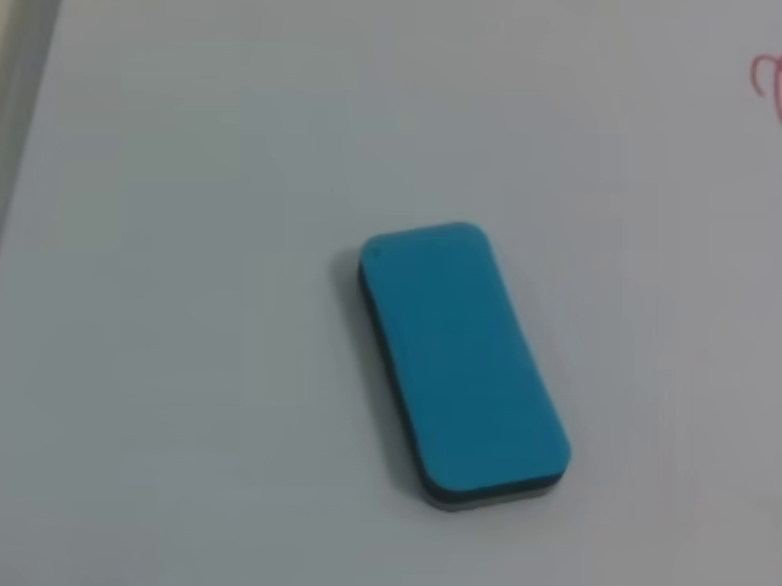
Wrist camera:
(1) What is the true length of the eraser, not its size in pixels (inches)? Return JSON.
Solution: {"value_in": 4.2}
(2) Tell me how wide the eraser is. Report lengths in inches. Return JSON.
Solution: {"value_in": 2.0}
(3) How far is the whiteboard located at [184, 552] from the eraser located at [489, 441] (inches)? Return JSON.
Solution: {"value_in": 4.4}
